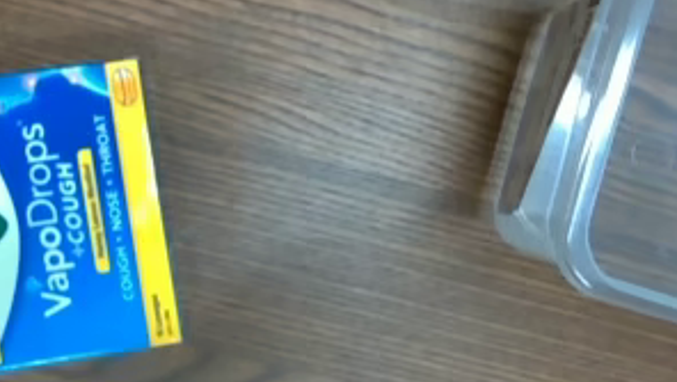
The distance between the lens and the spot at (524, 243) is 306 millimeters.
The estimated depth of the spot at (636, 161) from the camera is 343 millimeters.
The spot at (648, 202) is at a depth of 344 millimeters.
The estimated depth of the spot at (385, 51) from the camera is 324 millimeters.
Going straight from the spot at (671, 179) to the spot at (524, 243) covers 90 millimeters.
